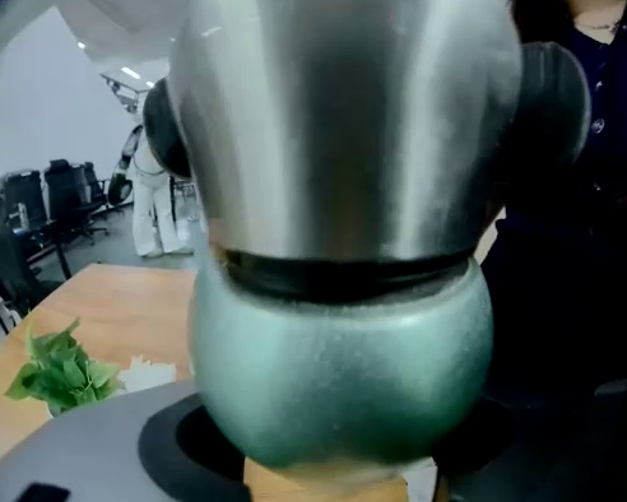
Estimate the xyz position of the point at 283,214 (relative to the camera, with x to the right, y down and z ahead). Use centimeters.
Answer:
(-0.6, -0.7, 3.9)

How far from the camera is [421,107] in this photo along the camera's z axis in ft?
0.09

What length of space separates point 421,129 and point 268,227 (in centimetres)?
3.6

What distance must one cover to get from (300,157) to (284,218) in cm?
1.2

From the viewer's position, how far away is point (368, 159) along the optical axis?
33mm

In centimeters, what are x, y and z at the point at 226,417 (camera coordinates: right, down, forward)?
(-2.5, 4.3, 3.8)

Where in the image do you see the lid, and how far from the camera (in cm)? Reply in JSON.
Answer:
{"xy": [351, 120], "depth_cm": 3.1}

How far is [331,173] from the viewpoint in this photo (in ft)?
0.11

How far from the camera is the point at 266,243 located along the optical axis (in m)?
0.04

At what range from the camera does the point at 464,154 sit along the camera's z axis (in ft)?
0.11

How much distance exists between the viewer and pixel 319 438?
3.1 cm

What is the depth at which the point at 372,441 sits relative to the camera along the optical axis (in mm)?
30

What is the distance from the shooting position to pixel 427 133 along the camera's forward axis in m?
0.03
